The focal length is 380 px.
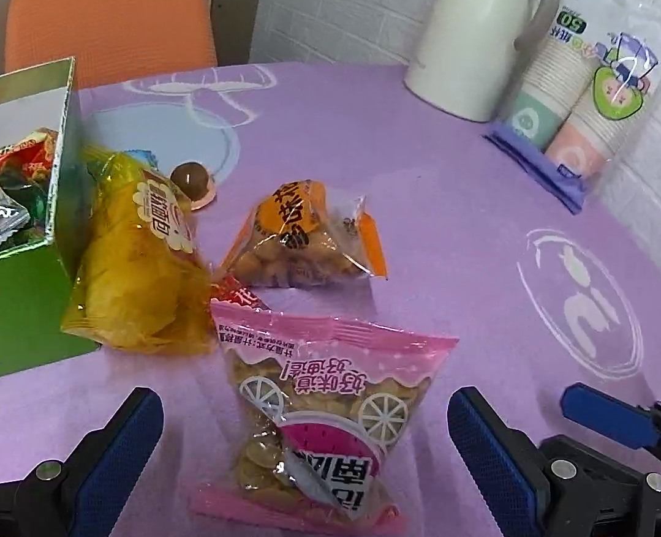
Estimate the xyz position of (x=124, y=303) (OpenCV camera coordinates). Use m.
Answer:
(-0.074, 0.012, 0.121)

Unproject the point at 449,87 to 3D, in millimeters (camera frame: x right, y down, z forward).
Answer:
(149, -223, 412)

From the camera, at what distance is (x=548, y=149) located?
37.0cm

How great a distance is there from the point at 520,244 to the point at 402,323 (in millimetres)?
151

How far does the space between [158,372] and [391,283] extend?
132 mm

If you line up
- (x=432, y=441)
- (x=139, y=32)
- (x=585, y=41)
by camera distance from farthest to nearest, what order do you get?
(x=139, y=32)
(x=585, y=41)
(x=432, y=441)

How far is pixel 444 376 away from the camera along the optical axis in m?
0.18

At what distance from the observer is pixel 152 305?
0.13 m

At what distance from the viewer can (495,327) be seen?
0.21 meters

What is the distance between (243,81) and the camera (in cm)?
36.1

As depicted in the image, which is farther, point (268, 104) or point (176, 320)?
point (268, 104)

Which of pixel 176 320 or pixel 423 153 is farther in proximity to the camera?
pixel 423 153

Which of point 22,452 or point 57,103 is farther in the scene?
point 57,103

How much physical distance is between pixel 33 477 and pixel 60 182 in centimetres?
10.8

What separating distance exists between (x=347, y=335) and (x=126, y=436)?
2.79 inches

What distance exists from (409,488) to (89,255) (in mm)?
161

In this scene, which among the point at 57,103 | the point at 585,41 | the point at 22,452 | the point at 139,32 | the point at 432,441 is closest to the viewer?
the point at 22,452

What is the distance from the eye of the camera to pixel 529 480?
0.213 ft

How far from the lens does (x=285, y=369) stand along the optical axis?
0.11 metres

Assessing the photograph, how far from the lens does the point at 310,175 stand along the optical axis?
26.5cm

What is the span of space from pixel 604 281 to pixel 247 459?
0.33 metres

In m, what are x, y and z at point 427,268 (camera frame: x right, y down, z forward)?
(0.061, 0.000, 0.229)

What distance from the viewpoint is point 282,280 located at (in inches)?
7.31
